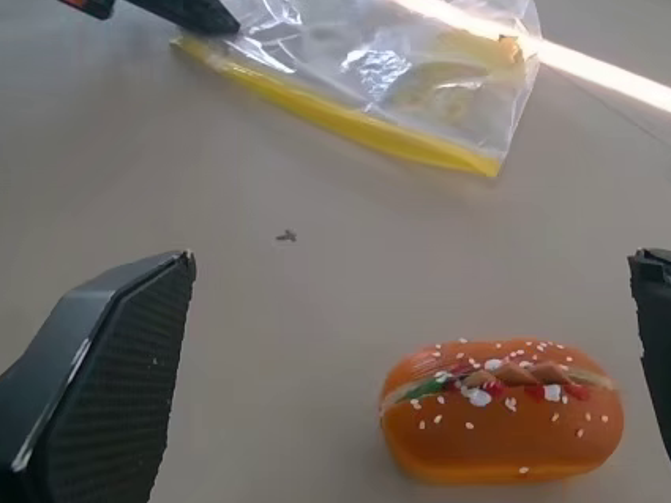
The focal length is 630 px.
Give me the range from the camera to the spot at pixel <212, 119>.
Approximately 34.2 centimetres.
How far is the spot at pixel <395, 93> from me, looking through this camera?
Approximately 35.6 centimetres.
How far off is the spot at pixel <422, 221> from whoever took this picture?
Approximately 29.5 centimetres.
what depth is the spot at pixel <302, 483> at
Approximately 21.1 centimetres.
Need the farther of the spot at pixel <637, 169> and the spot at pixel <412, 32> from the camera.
The spot at pixel <412, 32>.
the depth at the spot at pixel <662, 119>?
Approximately 35.5 centimetres.
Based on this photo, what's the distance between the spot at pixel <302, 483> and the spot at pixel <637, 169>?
Approximately 23.8 centimetres.
